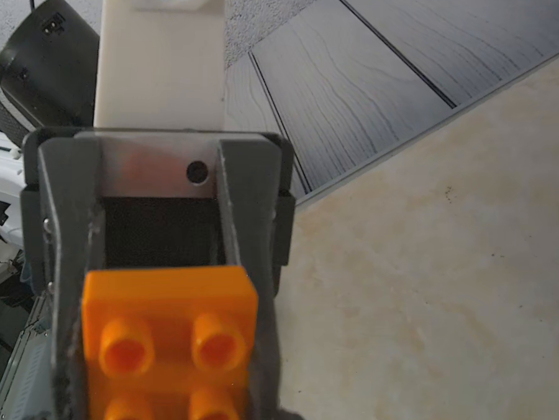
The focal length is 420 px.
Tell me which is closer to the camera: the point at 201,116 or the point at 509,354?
the point at 201,116

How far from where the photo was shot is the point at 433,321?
18.14 inches

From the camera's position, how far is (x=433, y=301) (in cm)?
47.5

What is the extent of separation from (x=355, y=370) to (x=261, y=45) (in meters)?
0.425

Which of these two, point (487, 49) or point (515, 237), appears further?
point (487, 49)

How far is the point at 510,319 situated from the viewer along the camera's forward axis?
0.433 m

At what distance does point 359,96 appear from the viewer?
2.206 feet

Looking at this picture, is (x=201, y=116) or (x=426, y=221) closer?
(x=201, y=116)

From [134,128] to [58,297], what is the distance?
6.3 cm

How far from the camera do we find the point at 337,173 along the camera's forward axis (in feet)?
2.404

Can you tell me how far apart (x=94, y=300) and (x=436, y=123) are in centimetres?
69.5

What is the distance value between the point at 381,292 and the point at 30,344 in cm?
68.8

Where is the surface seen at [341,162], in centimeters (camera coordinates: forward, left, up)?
(72.2, -9.0, 7.1)

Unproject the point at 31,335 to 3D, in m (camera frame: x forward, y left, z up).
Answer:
(0.796, 0.520, -0.253)

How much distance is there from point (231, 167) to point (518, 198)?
0.457 metres

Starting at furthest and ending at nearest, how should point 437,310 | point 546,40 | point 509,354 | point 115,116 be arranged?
point 546,40
point 437,310
point 509,354
point 115,116

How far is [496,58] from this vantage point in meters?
0.667

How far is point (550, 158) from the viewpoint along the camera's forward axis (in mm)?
526

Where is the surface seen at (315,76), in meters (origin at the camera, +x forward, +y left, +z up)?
(0.656, -0.047, 0.186)

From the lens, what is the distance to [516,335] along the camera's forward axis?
16.67 inches

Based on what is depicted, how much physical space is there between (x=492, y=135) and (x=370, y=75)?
171 mm

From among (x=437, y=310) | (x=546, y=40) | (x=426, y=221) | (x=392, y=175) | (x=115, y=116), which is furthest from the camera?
(x=546, y=40)

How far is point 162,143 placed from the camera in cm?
13.1
